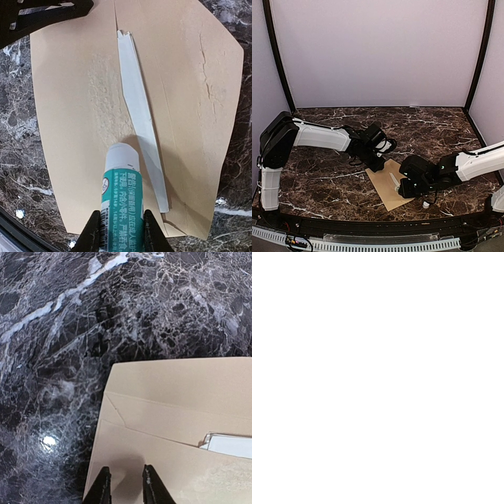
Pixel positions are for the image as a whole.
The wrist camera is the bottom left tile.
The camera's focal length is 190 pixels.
the letter seen at (250, 445) alignment move from the gripper's centerline ... right by 8.3 centimeters, up by 0.3 centimeters
